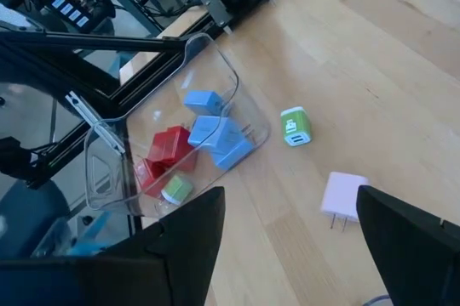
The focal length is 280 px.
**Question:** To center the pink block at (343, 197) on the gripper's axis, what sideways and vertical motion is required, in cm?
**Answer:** 6.8 cm right, 9.1 cm down

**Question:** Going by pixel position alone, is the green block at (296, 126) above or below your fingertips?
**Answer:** above

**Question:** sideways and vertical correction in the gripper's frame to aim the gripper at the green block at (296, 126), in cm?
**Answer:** 2.4 cm right, 3.7 cm down

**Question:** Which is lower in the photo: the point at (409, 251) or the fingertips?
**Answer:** the point at (409, 251)

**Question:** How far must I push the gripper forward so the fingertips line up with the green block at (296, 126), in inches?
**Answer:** around 9.5 in

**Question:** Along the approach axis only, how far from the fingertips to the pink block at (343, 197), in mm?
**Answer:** around 158 mm

